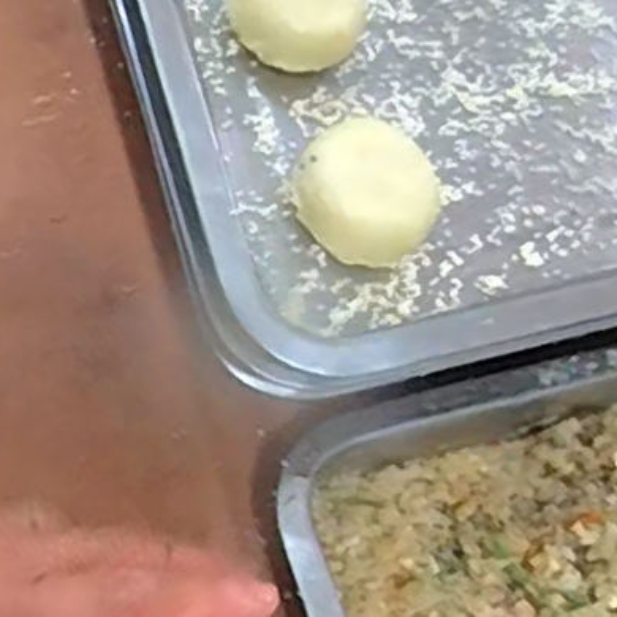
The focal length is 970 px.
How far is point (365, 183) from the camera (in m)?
0.339
